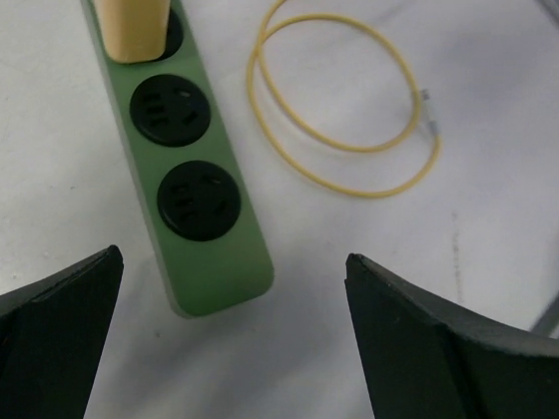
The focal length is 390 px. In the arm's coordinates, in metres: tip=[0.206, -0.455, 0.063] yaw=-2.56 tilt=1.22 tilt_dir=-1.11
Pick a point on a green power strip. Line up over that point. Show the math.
Green power strip: at (215, 273)
Spot straight below the gripper: (221, 268)
Gap right in the image ~ -0.002 m
Gap up in the image ~ -0.002 m
Image right, in the arm's axes = (cos(yaw), sin(yaw)) = (cos(-2.56), sin(-2.56)) = (-0.836, -0.549)
Image up, in the arm's axes = (-sin(yaw), cos(yaw)) = (0.549, -0.836)
Move = gap right * image right + gap up * image up = -0.002 * (-0.836, -0.549) + (-0.002) * (0.549, -0.836) = (0.001, 0.003) m
New position = tip + move = (0.206, -0.455) + (0.001, 0.003) = (0.207, -0.452) m
Distance to move = sqrt(0.001**2 + 0.003**2) = 0.003 m
Lined up already (within 0.02 m)? 0.003 < 0.02, so yes
